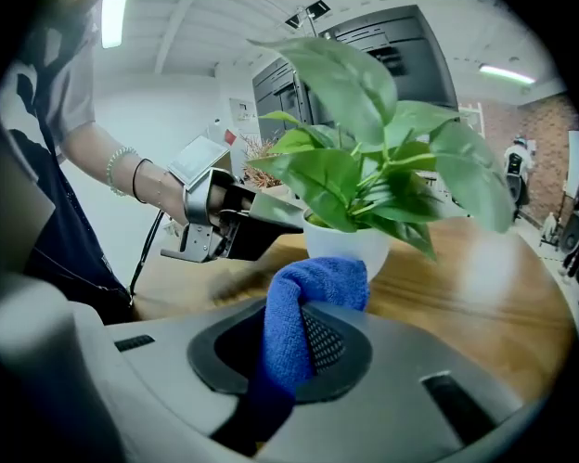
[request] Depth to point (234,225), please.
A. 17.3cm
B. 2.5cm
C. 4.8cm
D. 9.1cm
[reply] A.
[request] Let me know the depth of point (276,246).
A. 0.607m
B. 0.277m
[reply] B.
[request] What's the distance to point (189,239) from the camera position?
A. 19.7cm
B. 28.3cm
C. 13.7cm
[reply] C.
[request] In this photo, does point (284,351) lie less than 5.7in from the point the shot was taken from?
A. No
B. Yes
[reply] B.
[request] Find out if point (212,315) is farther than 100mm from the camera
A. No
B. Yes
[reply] A.
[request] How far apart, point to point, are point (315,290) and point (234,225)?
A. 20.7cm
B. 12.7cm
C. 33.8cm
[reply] B.
